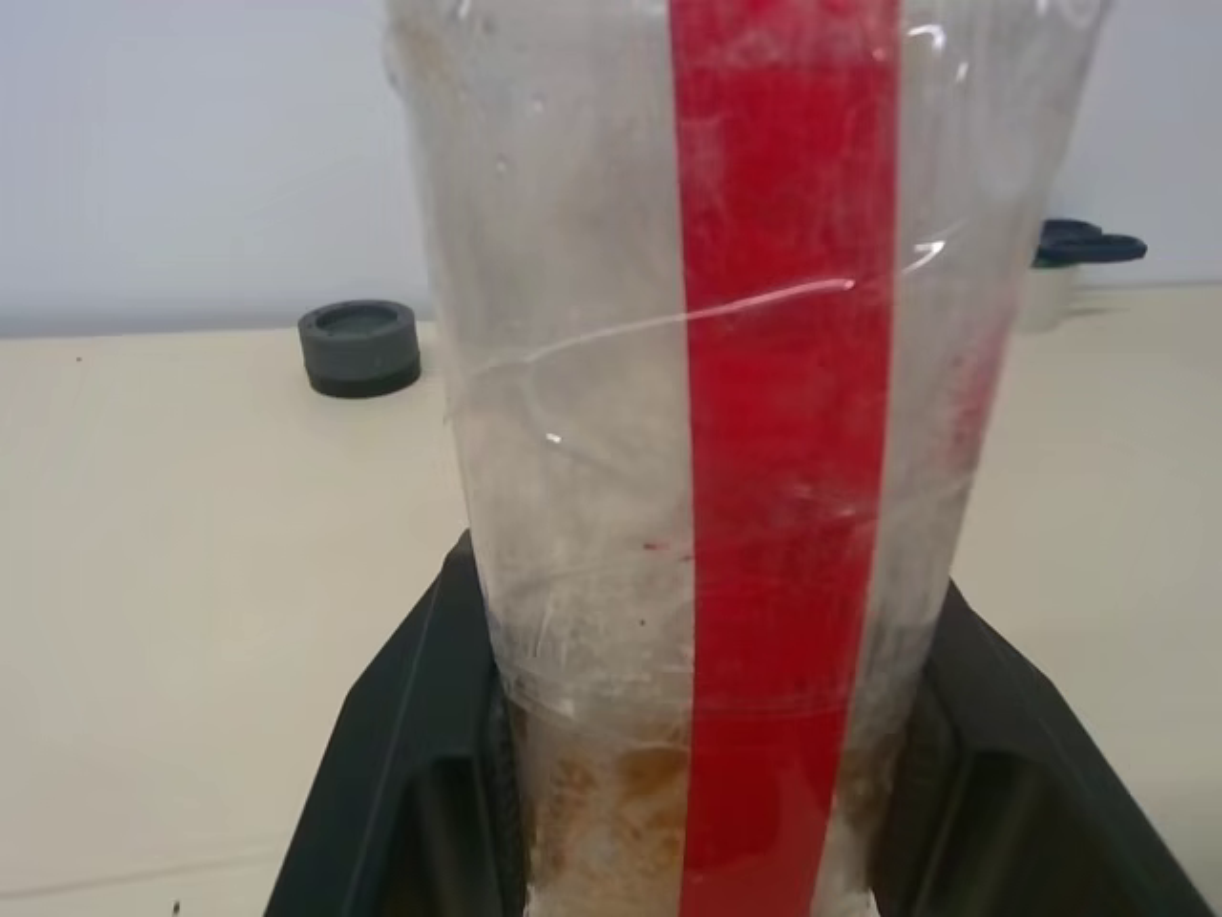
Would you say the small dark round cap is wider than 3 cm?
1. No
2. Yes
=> 2
